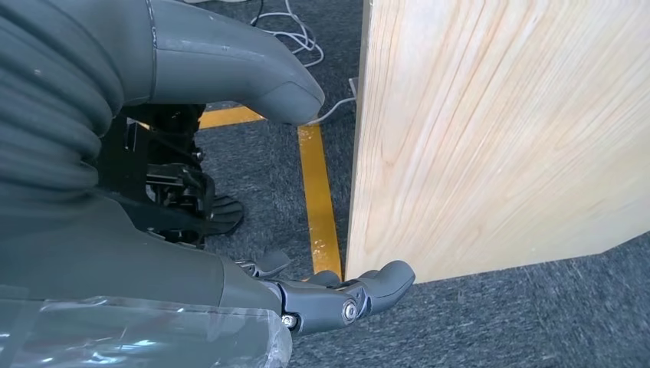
Let me know the depth of the point at 405,317.
662 mm
Where along the depth axis is the point at 252,16, counting from the camera?
1102 mm
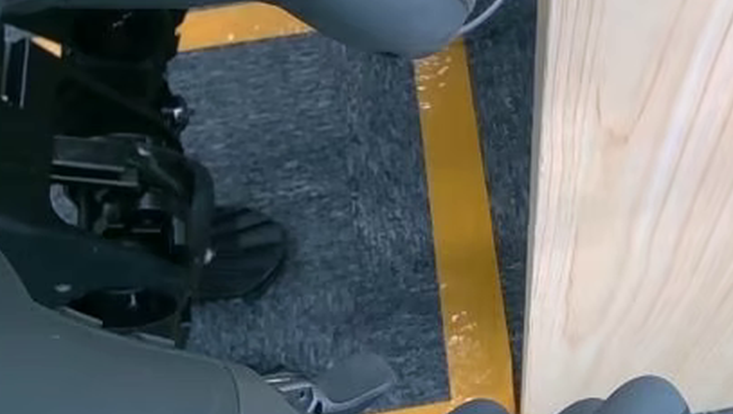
Let me know the depth of the point at 18,242.
294 mm
Where along the depth axis is the point at 697,128, counting from the camera?
267 mm
